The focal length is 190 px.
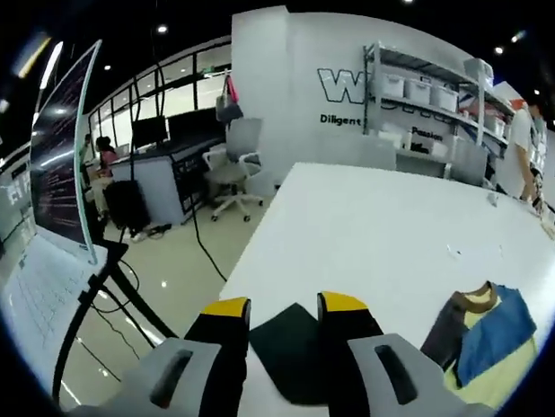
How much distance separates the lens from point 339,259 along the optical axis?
321 mm

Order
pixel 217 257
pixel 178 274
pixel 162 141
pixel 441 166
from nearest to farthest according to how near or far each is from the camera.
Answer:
pixel 178 274, pixel 217 257, pixel 441 166, pixel 162 141

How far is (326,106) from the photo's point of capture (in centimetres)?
213.3

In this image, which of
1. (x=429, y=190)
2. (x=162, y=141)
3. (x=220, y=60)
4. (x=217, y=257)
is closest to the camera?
(x=429, y=190)

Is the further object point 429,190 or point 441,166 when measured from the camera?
point 441,166

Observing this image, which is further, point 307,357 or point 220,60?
point 220,60

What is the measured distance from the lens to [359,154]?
2.902ft

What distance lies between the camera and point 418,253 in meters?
0.302

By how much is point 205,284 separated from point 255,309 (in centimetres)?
113.7

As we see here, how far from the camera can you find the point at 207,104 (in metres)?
2.789

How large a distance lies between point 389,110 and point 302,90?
1175mm

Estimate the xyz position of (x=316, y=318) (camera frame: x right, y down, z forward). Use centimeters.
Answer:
(5.2, 14.7, 22.1)

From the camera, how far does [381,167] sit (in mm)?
879

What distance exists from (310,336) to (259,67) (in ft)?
8.233

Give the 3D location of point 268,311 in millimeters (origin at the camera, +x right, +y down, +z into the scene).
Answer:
(-14, 142, 237)

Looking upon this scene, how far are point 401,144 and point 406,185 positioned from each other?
4.746 feet

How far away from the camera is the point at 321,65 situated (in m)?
1.873

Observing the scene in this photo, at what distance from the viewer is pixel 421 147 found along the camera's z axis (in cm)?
158.1

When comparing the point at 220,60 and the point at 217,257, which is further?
the point at 220,60

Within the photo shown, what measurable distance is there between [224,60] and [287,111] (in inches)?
65.63

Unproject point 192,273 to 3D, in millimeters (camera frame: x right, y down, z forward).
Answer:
(-641, 488, 1275)

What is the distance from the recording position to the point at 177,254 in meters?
1.453

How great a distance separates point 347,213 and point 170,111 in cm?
383.5
